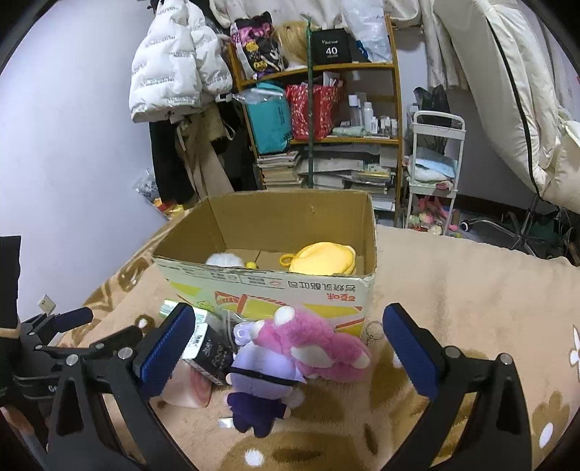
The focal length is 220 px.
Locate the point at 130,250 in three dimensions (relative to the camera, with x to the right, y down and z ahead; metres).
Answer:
(-0.936, 0.059, 1.081)

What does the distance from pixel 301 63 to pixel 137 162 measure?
3.255 ft

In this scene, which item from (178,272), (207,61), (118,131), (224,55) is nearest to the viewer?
(178,272)

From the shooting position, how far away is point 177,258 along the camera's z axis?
275 millimetres

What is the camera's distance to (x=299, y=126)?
2.890 ft

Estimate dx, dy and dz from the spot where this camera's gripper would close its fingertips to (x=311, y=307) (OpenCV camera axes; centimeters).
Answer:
(2.0, 2.7, 7.7)

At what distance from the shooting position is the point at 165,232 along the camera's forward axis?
21.27 inches

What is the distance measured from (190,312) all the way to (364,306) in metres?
0.150

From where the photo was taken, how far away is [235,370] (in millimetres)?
190

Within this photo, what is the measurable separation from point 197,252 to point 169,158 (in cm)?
85.1

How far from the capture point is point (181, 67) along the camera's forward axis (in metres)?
0.574

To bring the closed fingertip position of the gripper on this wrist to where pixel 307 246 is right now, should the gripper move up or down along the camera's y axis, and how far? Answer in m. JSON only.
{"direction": "up", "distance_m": 0.028}

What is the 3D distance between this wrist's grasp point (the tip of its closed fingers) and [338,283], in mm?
59

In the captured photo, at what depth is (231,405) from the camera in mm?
175

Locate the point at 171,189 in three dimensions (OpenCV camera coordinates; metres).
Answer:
(-0.598, -0.260, 1.003)

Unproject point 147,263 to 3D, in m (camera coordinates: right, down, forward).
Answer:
(-0.316, 0.050, 0.426)

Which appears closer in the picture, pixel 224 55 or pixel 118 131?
pixel 224 55

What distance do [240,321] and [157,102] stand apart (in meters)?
0.785

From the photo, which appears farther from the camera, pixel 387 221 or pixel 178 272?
pixel 387 221

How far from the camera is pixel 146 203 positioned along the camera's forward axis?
1106mm

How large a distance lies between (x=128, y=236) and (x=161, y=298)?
1.023m

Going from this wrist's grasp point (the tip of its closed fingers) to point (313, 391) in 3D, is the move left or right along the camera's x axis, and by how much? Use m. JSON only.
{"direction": "right", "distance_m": 0.024}

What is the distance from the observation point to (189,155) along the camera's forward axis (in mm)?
971

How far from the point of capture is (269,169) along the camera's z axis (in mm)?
1048

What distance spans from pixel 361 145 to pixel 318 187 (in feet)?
0.960

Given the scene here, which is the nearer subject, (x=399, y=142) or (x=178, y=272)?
(x=178, y=272)

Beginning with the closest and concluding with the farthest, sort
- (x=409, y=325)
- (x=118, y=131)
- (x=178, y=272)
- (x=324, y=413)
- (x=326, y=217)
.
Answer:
(x=409, y=325), (x=324, y=413), (x=178, y=272), (x=326, y=217), (x=118, y=131)
